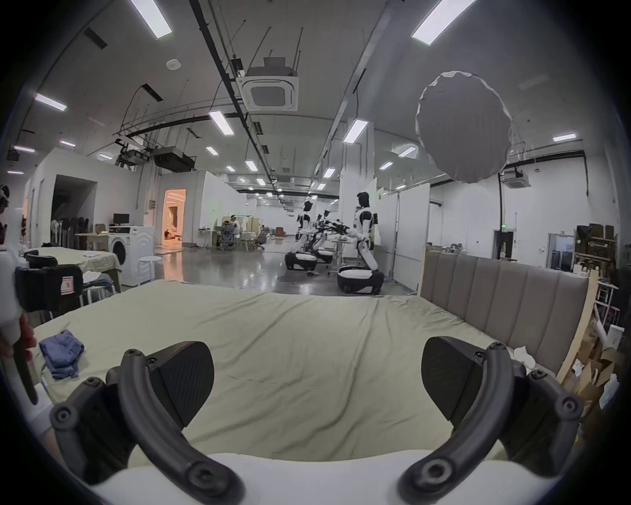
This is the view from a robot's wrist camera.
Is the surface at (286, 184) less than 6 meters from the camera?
No
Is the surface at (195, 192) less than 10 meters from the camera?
Yes
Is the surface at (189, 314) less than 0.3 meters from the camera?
No
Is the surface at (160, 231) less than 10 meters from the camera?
Yes
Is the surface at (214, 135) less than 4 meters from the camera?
No
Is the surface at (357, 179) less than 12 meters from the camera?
Yes
